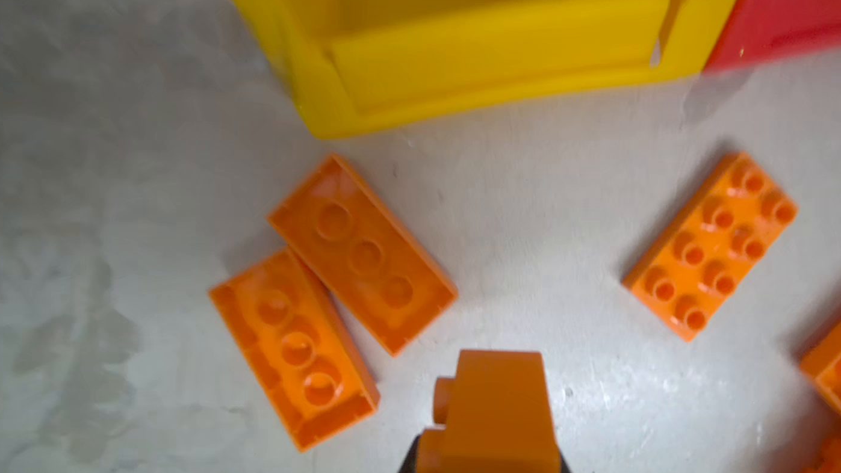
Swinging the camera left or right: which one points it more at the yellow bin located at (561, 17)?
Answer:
right
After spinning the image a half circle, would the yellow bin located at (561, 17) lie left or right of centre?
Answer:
left
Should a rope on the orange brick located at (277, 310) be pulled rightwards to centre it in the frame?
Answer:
yes
